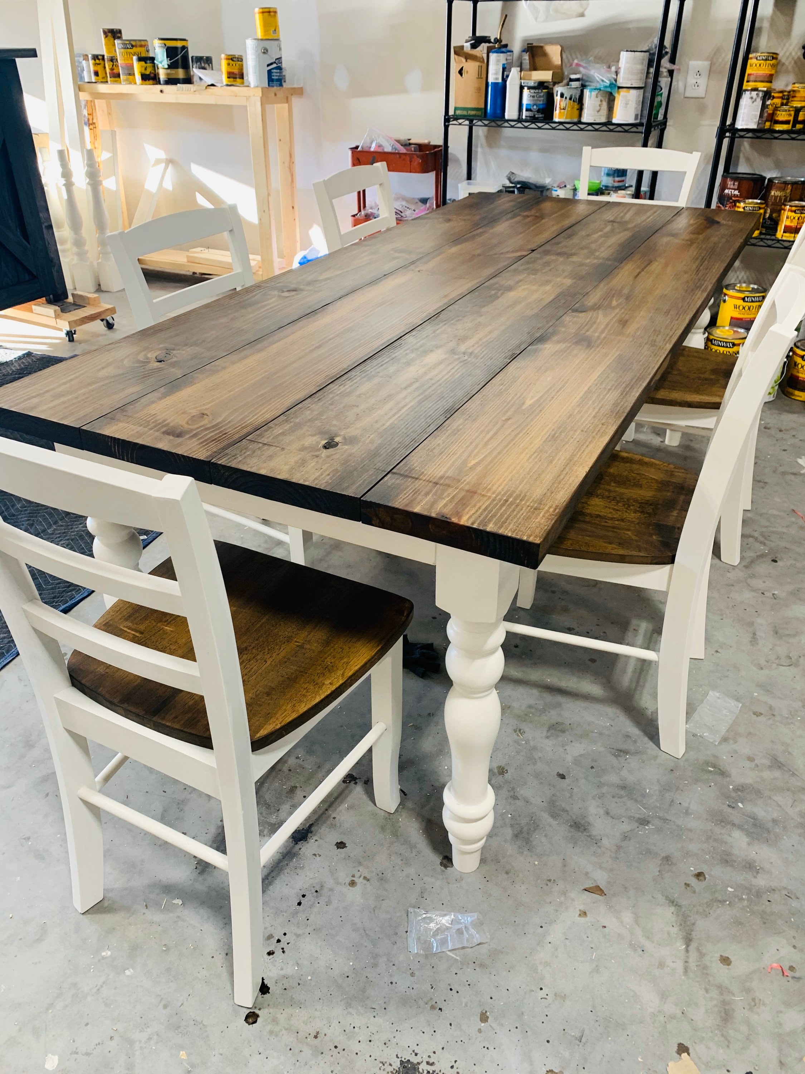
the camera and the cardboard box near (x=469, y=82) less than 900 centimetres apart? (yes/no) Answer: yes
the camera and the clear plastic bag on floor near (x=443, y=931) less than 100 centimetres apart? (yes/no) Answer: no
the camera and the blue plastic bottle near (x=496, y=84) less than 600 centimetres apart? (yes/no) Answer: yes
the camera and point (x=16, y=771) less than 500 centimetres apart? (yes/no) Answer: yes
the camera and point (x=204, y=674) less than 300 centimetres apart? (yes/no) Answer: yes
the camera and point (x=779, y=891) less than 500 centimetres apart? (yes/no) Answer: yes
